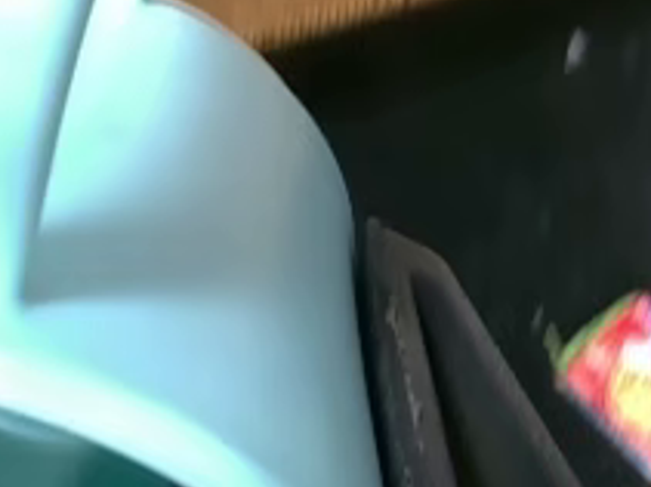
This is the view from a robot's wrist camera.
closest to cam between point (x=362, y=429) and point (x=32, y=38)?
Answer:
point (x=32, y=38)
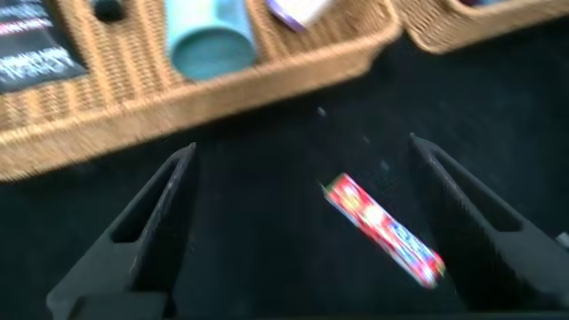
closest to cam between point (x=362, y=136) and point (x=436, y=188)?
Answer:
point (x=436, y=188)
